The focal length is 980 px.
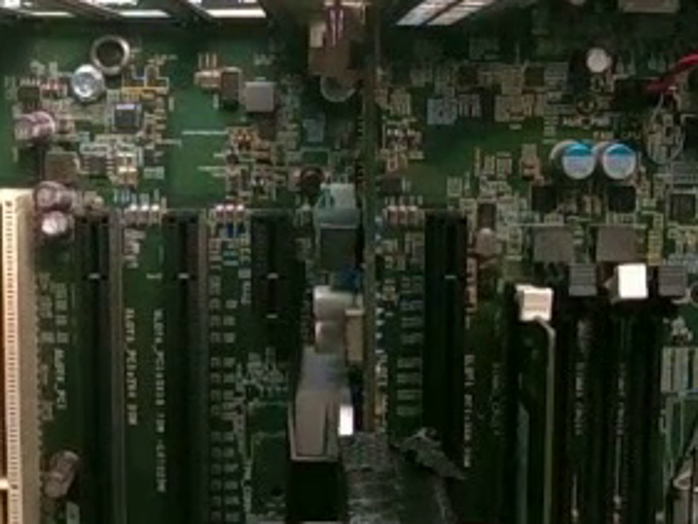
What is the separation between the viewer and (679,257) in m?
0.237

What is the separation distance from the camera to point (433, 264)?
23.3cm

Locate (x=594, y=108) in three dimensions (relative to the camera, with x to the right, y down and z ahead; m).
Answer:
(0.058, -0.037, 0.230)

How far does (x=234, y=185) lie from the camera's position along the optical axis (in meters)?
0.232

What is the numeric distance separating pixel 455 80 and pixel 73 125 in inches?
3.58

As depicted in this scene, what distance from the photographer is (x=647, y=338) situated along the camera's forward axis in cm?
23.7

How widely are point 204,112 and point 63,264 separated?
0.049m

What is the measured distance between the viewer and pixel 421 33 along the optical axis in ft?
0.743

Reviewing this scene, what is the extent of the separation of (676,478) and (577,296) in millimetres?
58

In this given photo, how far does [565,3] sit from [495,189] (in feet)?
0.153

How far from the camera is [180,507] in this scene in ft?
0.800

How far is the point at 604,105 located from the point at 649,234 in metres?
0.033

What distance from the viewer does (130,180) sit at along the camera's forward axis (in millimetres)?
231

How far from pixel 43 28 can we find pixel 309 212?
0.076 metres

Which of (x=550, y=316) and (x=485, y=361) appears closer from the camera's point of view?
(x=550, y=316)

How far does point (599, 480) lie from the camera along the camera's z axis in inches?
9.57

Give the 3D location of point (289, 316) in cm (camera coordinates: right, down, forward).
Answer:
(-1.4, 1.3, 23.6)

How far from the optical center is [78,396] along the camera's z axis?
238 mm

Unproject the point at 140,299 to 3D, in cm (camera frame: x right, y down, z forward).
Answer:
(-5.0, 0.9, 23.5)
